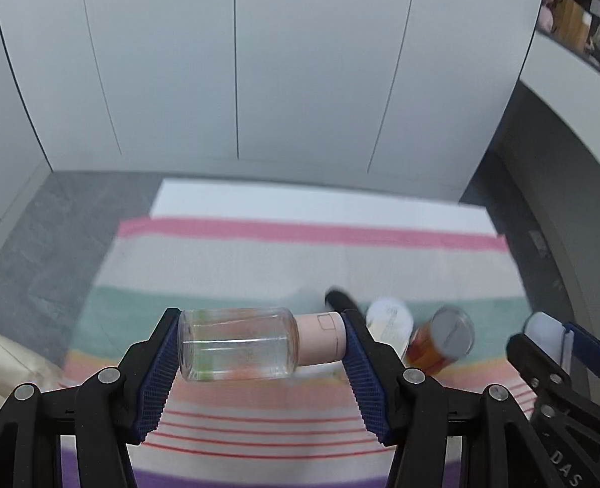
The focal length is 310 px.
Question: I'm trying to tell which is farther from the camera, the surface at x=138, y=383 or the surface at x=391, y=40.
Answer: the surface at x=391, y=40

Question: When you look at this picture and think about how far things are from the camera, which would you say is nearer, the surface at x=448, y=312 or the surface at x=183, y=72?
Answer: the surface at x=448, y=312

Question: Are the camera and the surface at x=50, y=199 separated by more than 60 centimetres? True or false?
Answer: true

